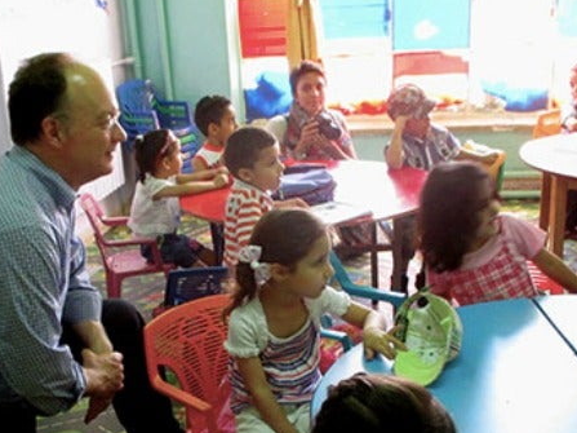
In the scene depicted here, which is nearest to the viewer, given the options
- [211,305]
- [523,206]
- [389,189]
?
[211,305]

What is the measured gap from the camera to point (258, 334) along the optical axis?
1.96m

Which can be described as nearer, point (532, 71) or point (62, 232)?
point (62, 232)

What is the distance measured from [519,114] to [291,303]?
13.3 ft

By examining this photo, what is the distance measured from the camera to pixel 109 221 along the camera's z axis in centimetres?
366

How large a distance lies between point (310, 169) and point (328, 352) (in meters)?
1.35

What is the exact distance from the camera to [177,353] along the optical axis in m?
2.24

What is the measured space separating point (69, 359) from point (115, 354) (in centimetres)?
24

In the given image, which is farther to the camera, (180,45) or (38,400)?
(180,45)

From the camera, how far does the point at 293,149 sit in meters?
4.16

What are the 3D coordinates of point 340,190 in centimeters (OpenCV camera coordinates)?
(22, -11, 343)

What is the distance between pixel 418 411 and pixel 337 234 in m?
3.08

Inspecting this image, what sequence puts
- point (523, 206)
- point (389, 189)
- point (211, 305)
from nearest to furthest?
point (211, 305) → point (389, 189) → point (523, 206)

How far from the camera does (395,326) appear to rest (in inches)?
74.4

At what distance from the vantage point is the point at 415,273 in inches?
170

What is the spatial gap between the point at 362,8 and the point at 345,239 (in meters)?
2.13

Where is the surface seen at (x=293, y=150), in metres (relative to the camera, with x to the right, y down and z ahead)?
(0.02, -0.34, 4.16)

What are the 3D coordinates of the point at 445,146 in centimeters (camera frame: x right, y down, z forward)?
(78, -35, 409)

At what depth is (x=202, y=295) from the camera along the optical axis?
2.89 m

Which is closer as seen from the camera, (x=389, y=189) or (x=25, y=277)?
(x=25, y=277)

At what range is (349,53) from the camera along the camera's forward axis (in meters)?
5.82

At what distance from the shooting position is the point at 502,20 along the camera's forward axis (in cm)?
555

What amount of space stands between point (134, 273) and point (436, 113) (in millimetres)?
3001
